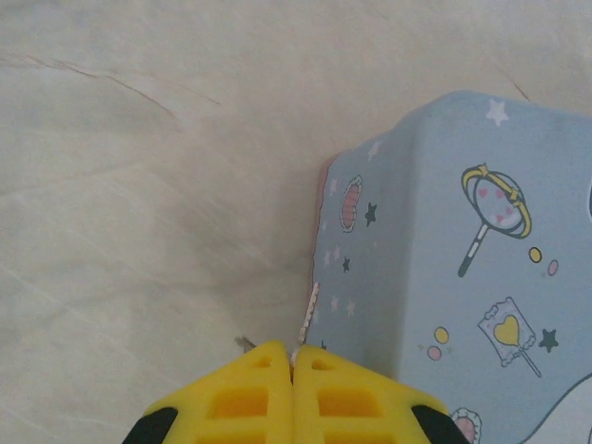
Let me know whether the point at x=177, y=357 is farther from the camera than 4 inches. Yes.
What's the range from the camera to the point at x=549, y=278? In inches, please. 3.5 inches.
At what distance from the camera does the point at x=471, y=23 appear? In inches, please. 6.8 inches.
